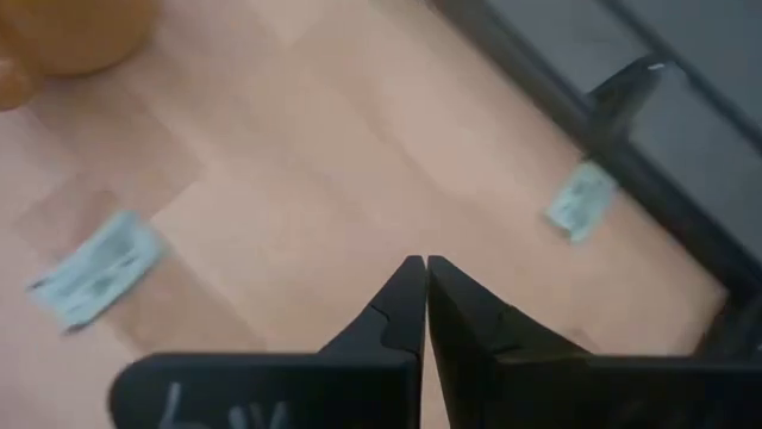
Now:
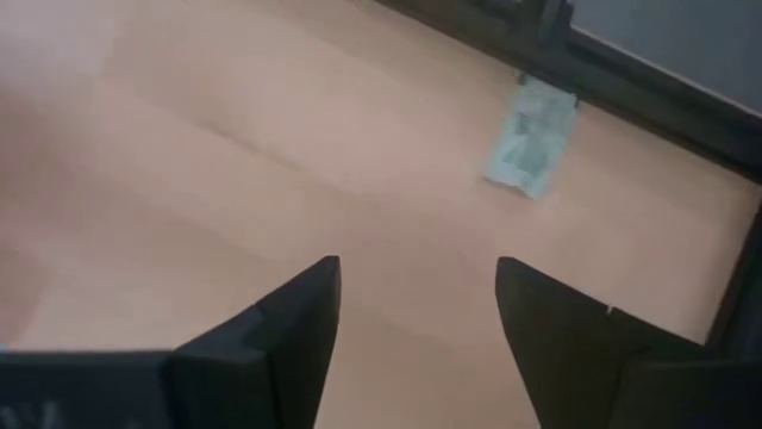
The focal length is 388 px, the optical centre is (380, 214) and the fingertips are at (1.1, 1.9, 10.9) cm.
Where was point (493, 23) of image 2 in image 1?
[580, 116]
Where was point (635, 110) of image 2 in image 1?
[656, 205]
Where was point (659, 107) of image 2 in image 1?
[672, 209]
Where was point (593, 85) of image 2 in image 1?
[637, 182]
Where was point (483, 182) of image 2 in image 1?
[543, 219]
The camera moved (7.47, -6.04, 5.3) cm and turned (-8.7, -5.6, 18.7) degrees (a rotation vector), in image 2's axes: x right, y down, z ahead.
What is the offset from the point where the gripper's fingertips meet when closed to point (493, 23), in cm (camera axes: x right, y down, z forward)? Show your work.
Match in image 1: (580, 116)
Lens distortion: small
With the camera's turn undone = (580, 116) rotated by (8.7, 5.6, -18.7) degrees = (587, -31)
Parallax in x = 587 - 493 = 94 px
Pixels from centre = 587 - 380 = 207 px
Depth = (focal length * move right - pixels from centre * move ahead) / parallax = (388 * 7.47 - 207 * 5.3) / 94 = (2898.36 - 1097.1) / 94 = 1801.26 / 94 = 19.2 cm
Right of the camera = (x - centre x) * depth / focal length = (493 - 380) * 19.2 / 388 = 5.6 cm
Down from the camera = (y - centre y) * depth / focal length = (23 - 214) * 19.2 / 388 = -9.5 cm
Offset = (right, down, depth) - fingertips = (5.6, -9.5, 19.2) - (1.1, 1.9, 10.9) = (4.5, -11.4, 8.3) cm
Would closing now pinch that exact spot? no
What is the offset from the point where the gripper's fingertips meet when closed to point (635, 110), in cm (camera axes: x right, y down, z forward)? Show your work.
Match in image 1: (656, 205)
Lens distortion: small
With the camera's turn undone = (656, 205) rotated by (8.7, 5.6, -18.7) degrees = (698, 37)
Parallax in y = 37 - 110 = -73 px
Pixels from centre = 37 - 214 = -177 px
Depth = (focal length * move down - pixels from centre * move ahead) / parallax = (388 * (-6.04) - (-177) * 5.3) / (-73) = (-2343.52 - (-938.1)) / (-73) = -1405.42 / (-73) = 19.3 cm
Right of the camera ≈ 12.9 cm
Down from the camera ≈ -5.2 cm
Offset = (right, down, depth) - fingertips = (12.9, -5.2, 19.3) - (1.1, 1.9, 10.9) = (11.8, -7.1, 8.4) cm
Would closing now pinch that exact spot? no
